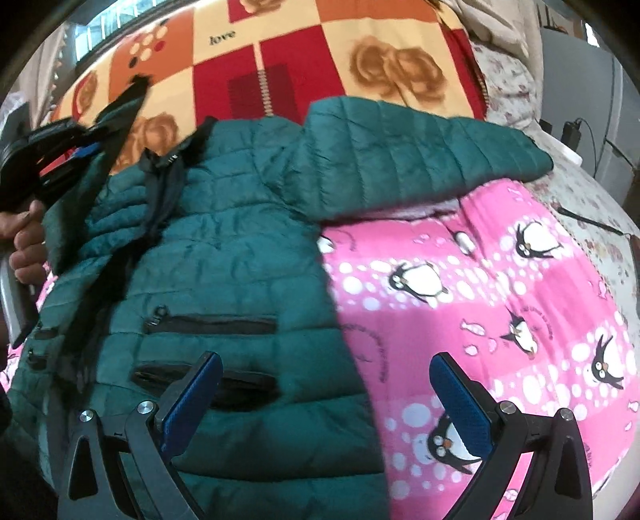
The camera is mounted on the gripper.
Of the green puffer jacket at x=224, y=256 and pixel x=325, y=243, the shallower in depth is the green puffer jacket at x=224, y=256.
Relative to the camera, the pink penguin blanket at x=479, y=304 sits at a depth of 19.8 cm.
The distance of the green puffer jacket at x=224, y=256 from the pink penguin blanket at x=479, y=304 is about 24.3 cm.
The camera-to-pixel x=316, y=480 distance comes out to 9.6 cm.
